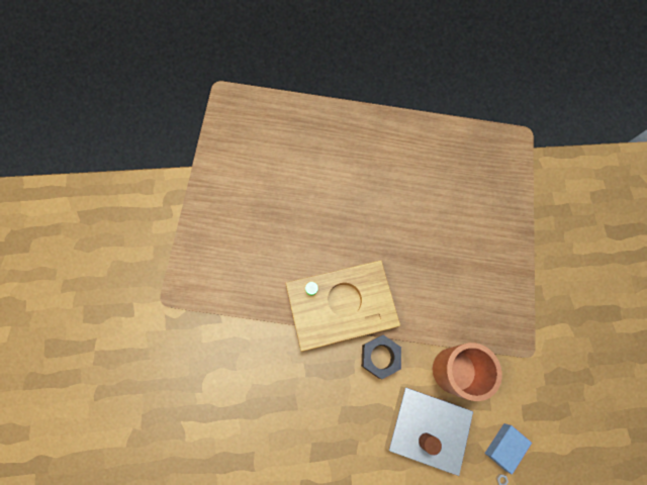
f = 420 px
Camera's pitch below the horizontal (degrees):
73 degrees
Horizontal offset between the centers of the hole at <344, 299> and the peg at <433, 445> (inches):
6 inches
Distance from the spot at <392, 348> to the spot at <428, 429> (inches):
3 inches
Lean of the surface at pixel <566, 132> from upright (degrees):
0 degrees
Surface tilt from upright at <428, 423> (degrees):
90 degrees
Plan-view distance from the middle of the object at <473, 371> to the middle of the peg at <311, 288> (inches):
7 inches
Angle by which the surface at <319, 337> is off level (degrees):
0 degrees
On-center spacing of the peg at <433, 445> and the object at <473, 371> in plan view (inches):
3 inches
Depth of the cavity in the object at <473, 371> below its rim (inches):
2 inches
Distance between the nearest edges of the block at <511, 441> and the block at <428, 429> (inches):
1 inch
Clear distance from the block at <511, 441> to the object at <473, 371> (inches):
2 inches
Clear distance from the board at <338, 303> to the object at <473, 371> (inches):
2 inches
